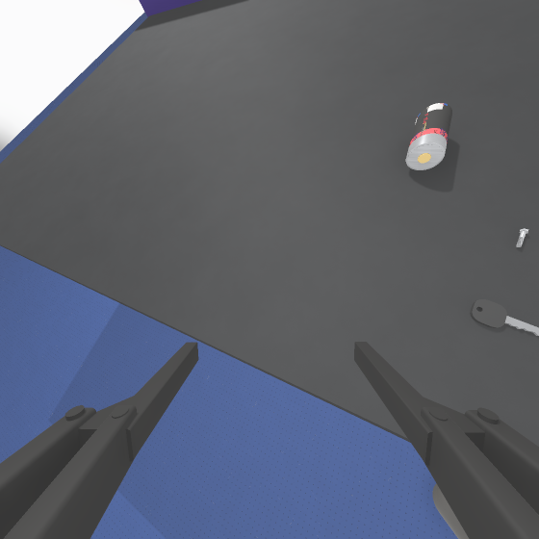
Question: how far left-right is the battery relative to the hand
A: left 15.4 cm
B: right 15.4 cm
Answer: B

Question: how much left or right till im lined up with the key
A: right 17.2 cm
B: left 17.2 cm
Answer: A

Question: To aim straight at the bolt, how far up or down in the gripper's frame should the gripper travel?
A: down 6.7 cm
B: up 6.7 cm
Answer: B

